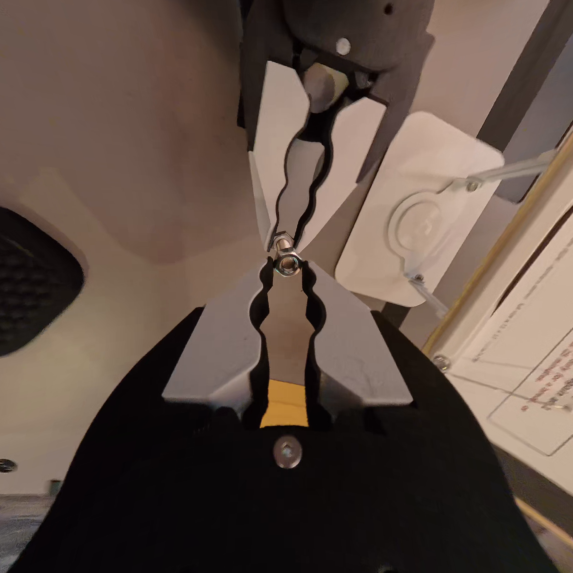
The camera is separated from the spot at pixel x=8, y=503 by 145 cm.
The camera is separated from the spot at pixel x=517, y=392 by 17 cm.
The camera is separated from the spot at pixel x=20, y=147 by 23 cm.
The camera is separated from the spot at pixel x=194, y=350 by 8 cm.
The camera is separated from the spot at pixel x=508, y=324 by 17 cm.
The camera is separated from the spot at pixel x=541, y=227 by 15 cm.
